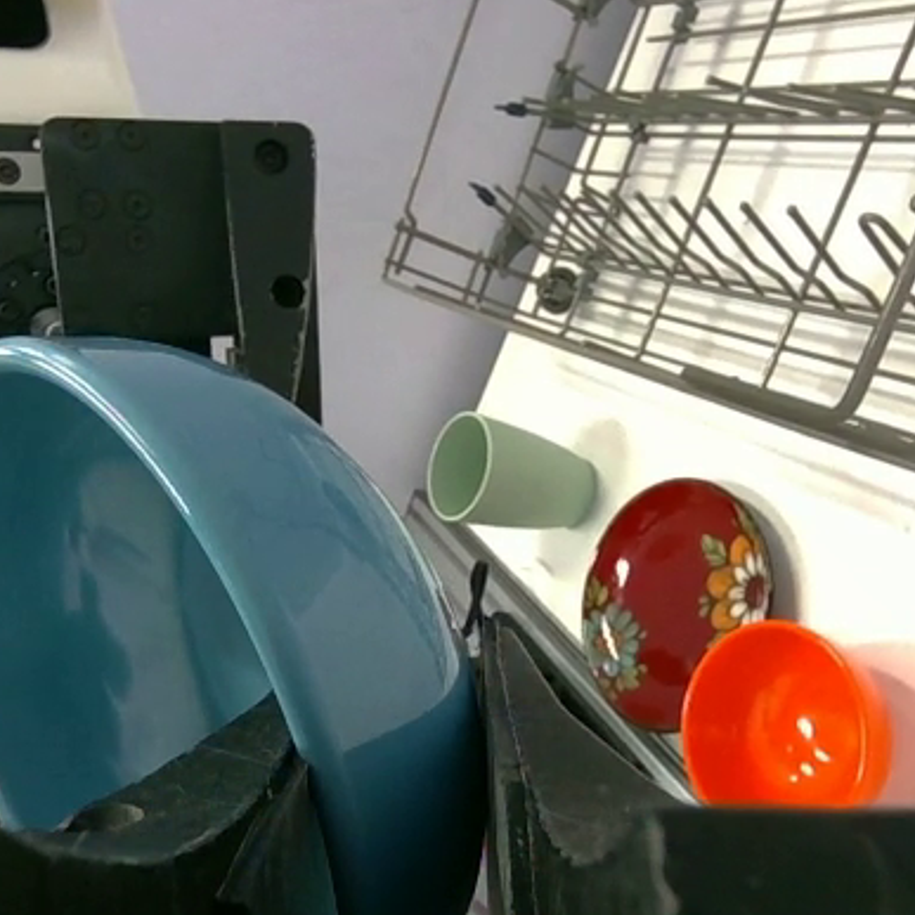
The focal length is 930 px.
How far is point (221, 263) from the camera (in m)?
0.218
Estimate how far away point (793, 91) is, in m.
0.532
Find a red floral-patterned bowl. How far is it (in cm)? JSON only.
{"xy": [682, 575], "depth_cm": 58.8}
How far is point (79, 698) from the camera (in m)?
0.181
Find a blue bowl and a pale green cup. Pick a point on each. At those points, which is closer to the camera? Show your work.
Blue bowl: pixel (157, 552), depth ≈ 17.7 cm
Pale green cup: pixel (492, 474), depth ≈ 62.1 cm
Comparison: 17.7 < 62.1
Answer: blue bowl
